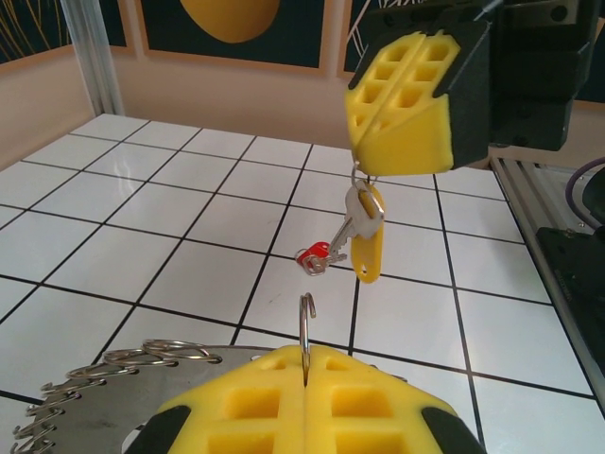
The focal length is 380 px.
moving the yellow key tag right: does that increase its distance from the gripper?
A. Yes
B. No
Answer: A. Yes
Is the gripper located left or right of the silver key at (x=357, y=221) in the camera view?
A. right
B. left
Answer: B. left
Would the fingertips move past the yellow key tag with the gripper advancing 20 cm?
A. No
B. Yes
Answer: B. Yes
